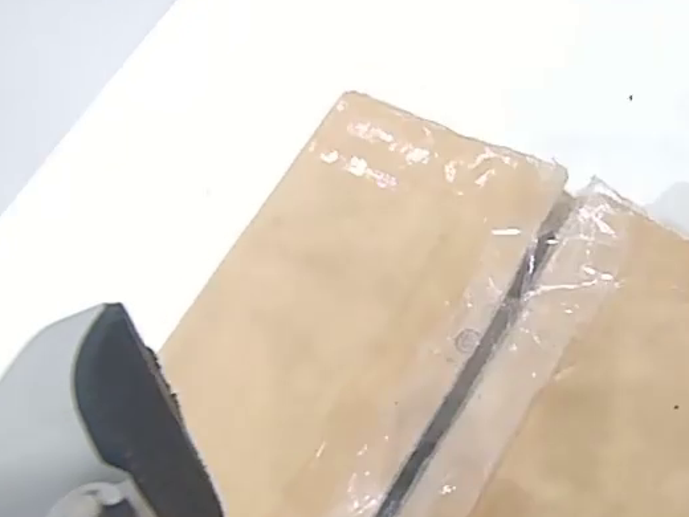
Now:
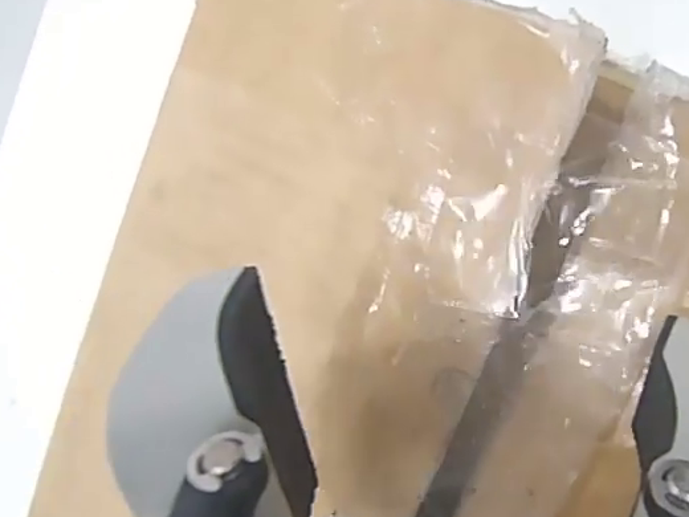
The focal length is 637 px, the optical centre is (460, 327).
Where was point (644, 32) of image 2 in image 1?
hidden
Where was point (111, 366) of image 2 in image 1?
[216, 324]
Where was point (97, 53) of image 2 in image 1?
[125, 151]
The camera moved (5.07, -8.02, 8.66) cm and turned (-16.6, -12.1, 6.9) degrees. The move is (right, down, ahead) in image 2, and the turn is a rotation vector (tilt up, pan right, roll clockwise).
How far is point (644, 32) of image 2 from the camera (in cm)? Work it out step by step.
Match in image 1: hidden, so can't triangulate
Estimated depth: about 29.2 cm
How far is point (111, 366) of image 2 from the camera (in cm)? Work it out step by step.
Match in image 1: (216, 324)
Lens distortion: small
Without the rotation = (216, 324) rotated by (16.6, 12.1, -6.9) degrees = (345, 161)
Parallax in x = 345 - 111 = 234 px
Pixels from centre = 345 - 460 = -115 px
Depth = (focal length * move right - pixels from centre * move ahead) / parallax = (637 * 5.07 - (-115) * 8.66) / 234 = (3229.59 - (-995.9)) / 234 = 4225.49 / 234 = 18.1 cm
